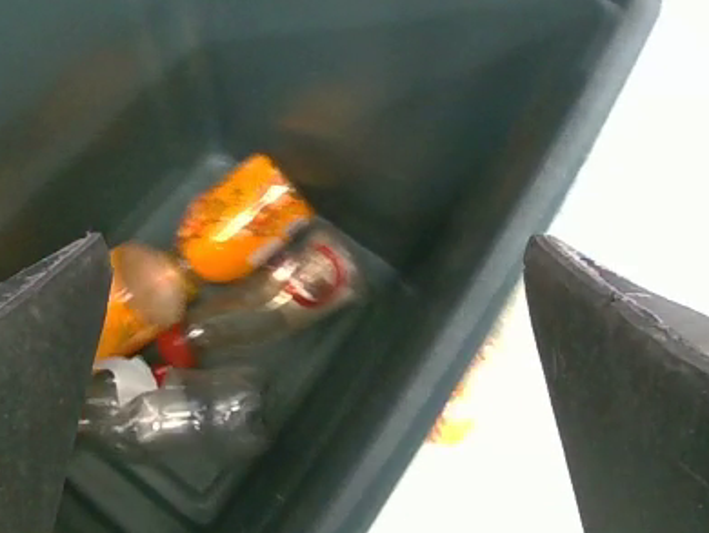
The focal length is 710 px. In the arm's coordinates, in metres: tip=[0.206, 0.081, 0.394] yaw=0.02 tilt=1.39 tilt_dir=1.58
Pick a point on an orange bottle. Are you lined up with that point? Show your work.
Orange bottle: pixel (246, 219)
Going straight down, the gripper lands at: (314, 468)
Error right in the image ≈ -0.048 m
Error up in the image ≈ 0.156 m
Image right, in the arm's axes = (cos(yaw), sin(yaw)) = (cos(0.02), sin(0.02)) = (1.000, 0.020)
Image up, in the arm's axes = (-sin(yaw), cos(yaw)) = (-0.020, 1.000)
Move = error right * image right + error up * image up = -0.048 * (1.000, 0.020) + 0.156 * (-0.020, 1.000) = (-0.051, 0.155) m
Target = tip + move = (0.206, 0.081) + (-0.051, 0.155) = (0.155, 0.236) m
Length of the move = sqrt((-0.051)^2 + 0.155^2) = 0.163 m
Lined up (within 0.02 m)? 0.163 >= 0.02, so no
